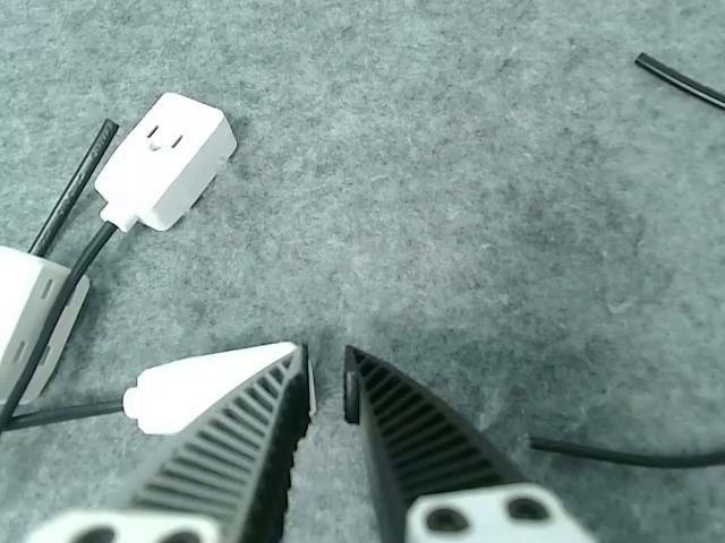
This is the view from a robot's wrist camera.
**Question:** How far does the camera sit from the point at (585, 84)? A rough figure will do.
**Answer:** ~21 cm

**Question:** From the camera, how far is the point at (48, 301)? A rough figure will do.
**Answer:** ~17 cm

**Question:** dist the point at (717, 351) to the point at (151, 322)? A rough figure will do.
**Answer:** ~20 cm

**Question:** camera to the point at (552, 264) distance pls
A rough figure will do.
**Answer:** ~18 cm

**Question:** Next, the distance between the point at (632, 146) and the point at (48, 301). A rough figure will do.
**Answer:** ~22 cm

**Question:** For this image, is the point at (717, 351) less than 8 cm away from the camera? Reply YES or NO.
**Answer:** NO

